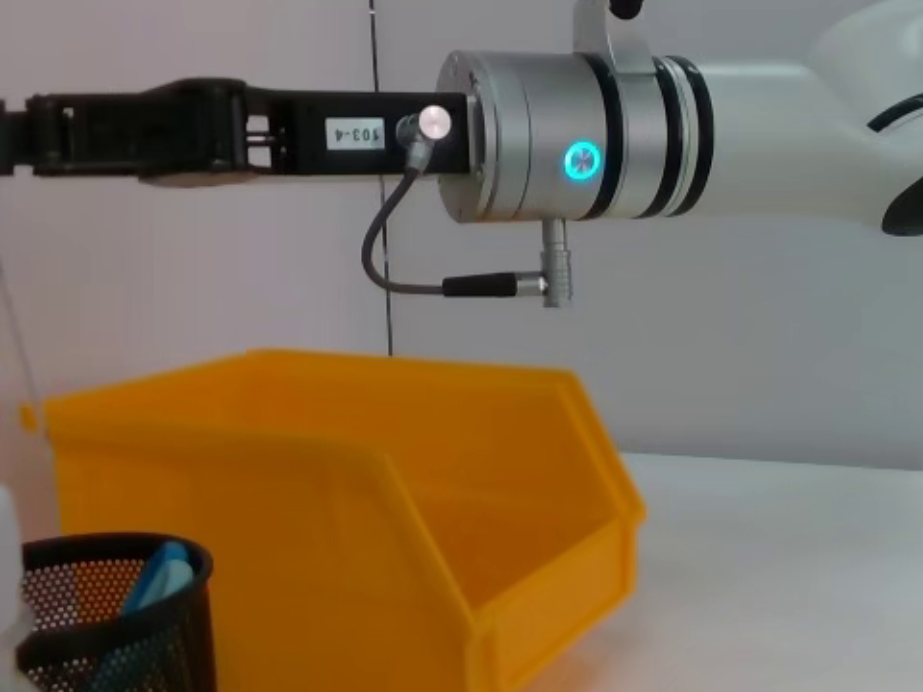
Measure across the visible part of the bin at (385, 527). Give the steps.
True span ≈ 22.7 cm
Opposite edges: (63, 528), (636, 569)
Span in pixels = sqrt((636 - 63)^2 + (569 - 528)^2) = 574 px
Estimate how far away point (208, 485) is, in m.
0.433
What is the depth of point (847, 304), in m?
0.788
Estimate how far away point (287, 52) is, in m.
0.763
